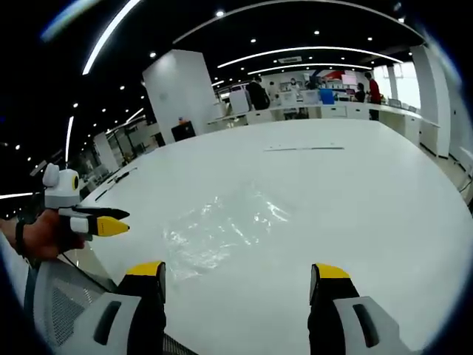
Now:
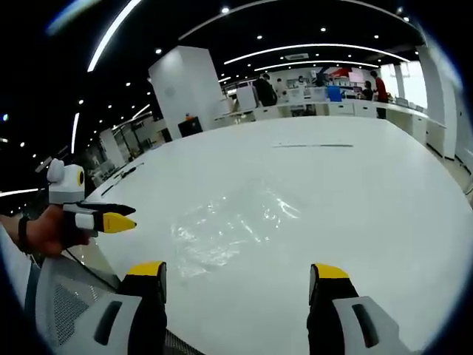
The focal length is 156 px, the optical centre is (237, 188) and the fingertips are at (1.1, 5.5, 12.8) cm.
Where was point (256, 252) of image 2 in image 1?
[248, 255]
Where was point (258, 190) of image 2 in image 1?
[249, 194]
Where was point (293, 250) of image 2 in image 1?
[284, 252]
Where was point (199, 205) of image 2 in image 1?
[192, 209]
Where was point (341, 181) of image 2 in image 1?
[332, 183]
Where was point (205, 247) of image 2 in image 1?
[197, 250]
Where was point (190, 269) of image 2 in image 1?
[182, 272]
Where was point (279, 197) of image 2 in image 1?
[269, 201]
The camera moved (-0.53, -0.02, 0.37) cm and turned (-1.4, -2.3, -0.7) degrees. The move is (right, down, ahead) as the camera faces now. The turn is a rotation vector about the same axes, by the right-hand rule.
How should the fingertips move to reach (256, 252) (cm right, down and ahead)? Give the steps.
Same point in image 1: (248, 255)
Lens distortion: small
Without the rotation = (248, 255) rotated by (1.4, 2.3, 0.7) degrees = (253, 251)
Parallax in x = 253 - 256 = -3 px, too small to triangulate
Depth by eye ≈ 20.6 cm
Right of the camera ≈ 2.6 cm
Down from the camera ≈ 9.1 cm
Offset = (right, down, depth) - fingertips = (2.6, 9.1, 20.6) - (1.1, 5.5, 12.8) = (1.5, 3.6, 7.8) cm
Would the fingertips close on that exact spot? no
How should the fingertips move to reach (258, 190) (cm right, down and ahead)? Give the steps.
Same point in image 1: (249, 194)
Lens distortion: small
Without the rotation = (249, 194) rotated by (1.4, 2.3, 0.7) degrees = (255, 190)
Parallax in x = 255 - 258 = -3 px, too small to triangulate
Depth by eye ≈ 33.6 cm
Right of the camera = (x - centre x) · depth / focal length = (258 - 237) · 33.6 / 156 = 4.5 cm
Down from the camera = (y - centre y) · depth / focal length = (190 - 188) · 33.6 / 156 = 0.4 cm
Offset = (right, down, depth) - fingertips = (4.5, 0.4, 33.6) - (1.1, 5.5, 12.8) = (3.4, -5.1, 20.8) cm
Would the fingertips close on that exact spot? no
